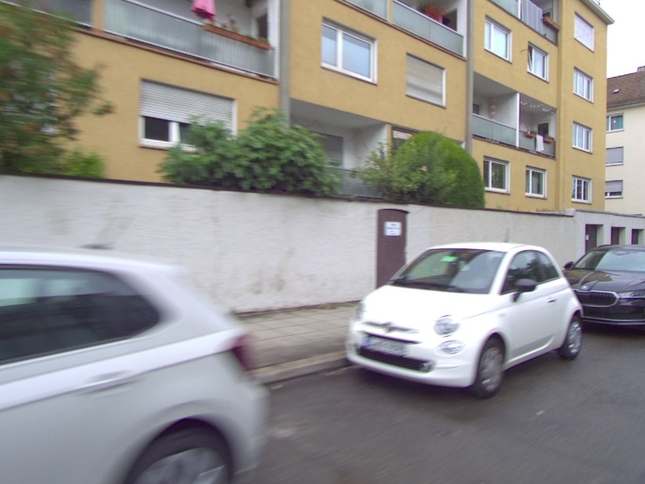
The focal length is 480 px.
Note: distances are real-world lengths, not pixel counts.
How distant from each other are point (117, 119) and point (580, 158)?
24.6 m

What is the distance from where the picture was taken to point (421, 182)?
450 inches

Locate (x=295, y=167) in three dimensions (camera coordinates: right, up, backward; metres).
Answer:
(-0.48, 1.26, -8.41)

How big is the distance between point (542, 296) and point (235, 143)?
4993 millimetres

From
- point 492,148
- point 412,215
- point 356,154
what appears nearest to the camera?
point 412,215

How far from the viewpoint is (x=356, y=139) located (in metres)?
16.6

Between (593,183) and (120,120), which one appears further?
(593,183)

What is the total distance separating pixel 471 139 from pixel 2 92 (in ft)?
54.3

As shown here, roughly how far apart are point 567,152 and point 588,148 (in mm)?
3108

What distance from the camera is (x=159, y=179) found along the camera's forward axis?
6.95 m

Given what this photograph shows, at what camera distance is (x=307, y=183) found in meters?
8.74

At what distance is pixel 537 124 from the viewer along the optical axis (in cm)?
2584

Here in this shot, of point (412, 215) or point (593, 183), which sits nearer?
point (412, 215)

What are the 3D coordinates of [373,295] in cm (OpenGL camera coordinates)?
(57, -57, -539)

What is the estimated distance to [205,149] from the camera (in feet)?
25.1

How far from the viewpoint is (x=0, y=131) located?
17.8ft

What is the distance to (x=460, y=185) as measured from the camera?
13287mm

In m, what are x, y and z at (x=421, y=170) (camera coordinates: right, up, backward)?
(2.36, 1.64, -11.51)

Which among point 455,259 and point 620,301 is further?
point 620,301

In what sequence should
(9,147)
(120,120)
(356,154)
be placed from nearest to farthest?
(9,147)
(120,120)
(356,154)

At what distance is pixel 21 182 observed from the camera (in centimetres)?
588

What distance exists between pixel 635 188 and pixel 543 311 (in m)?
45.1

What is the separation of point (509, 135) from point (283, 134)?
16961 millimetres
